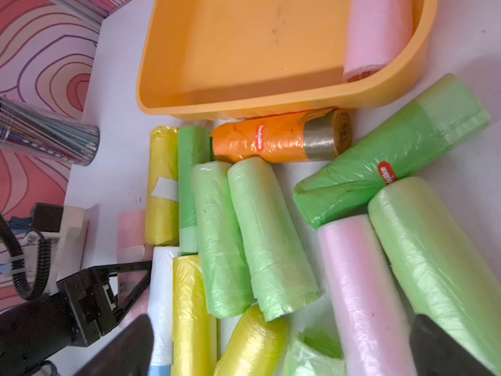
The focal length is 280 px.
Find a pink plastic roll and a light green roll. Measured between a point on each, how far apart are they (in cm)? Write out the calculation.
Pink plastic roll: at (372, 322), depth ~ 18.6 cm
Light green roll: at (282, 273), depth ~ 23.2 cm
Gap across the image ~ 6.3 cm
Depth gap = 23.2 - 18.6 = 4.6 cm
Distance = sqrt(gap across the image**2 + depth gap**2) = sqrt(6.3**2 + 4.6**2) = 7.8 cm
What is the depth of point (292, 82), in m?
0.317
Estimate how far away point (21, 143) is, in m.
0.478
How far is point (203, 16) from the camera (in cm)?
43.5
